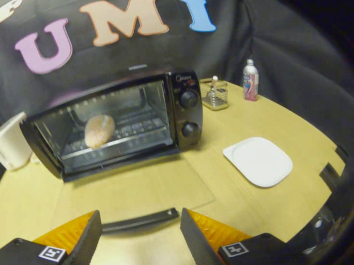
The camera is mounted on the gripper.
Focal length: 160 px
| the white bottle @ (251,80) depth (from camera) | 548 millimetres |
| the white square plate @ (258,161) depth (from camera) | 308 millimetres |
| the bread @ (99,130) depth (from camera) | 280 millimetres |
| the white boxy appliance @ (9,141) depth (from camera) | 291 millimetres |
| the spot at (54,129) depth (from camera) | 268 millimetres |
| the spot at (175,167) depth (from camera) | 336 millimetres |
